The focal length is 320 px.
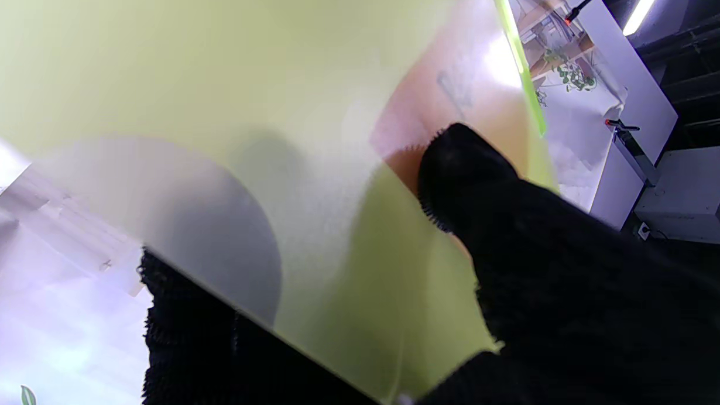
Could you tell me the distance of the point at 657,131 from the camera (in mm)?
2081

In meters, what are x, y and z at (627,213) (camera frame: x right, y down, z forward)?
(1.676, 0.072, 2.015)

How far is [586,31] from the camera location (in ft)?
3.767

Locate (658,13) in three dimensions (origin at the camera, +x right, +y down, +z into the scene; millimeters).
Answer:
(2515, -1591, 2704)

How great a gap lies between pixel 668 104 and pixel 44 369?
123.78 inches

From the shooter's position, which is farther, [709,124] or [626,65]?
[709,124]

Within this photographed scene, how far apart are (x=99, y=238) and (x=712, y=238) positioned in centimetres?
279.8

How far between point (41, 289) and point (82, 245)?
0.074 meters

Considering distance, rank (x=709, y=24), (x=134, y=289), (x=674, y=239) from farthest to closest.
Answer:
(x=709, y=24) → (x=674, y=239) → (x=134, y=289)

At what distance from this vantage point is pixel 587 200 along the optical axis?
102.6 cm

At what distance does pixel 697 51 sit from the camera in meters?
2.720

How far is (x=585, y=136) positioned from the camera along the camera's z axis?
3.550ft

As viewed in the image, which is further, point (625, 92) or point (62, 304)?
point (625, 92)

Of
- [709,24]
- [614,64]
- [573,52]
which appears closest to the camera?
[573,52]

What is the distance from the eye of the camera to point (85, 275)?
453 millimetres

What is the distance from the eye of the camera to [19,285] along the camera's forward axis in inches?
15.58

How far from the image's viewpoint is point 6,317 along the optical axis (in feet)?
1.244

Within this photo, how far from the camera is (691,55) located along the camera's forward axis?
273.6 centimetres

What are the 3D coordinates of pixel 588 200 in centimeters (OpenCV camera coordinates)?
(72.7, -0.6, 102.6)

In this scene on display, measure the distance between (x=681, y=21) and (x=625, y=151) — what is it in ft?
6.128

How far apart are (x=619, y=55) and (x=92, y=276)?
1.806 meters

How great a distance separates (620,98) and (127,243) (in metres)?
1.585

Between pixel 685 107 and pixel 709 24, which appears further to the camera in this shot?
pixel 709 24
